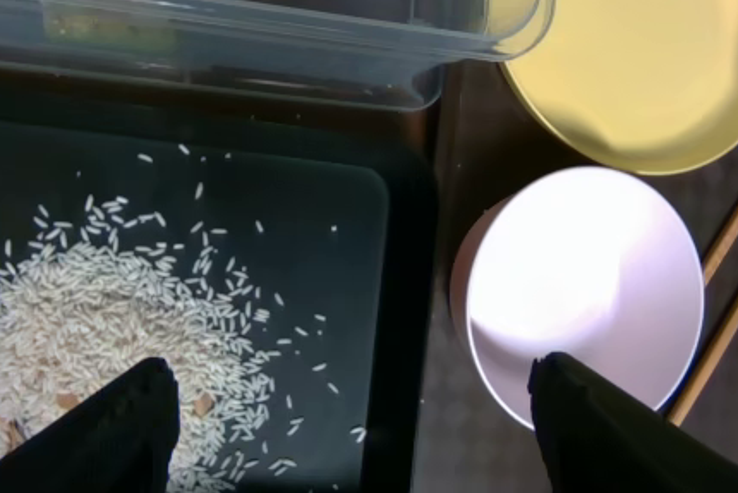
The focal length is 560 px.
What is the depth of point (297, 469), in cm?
25.8
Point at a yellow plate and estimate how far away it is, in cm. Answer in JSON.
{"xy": [647, 76], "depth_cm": 30.6}
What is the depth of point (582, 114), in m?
0.295
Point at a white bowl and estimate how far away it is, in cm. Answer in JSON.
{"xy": [587, 275], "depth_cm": 28.9}
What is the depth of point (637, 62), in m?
0.305
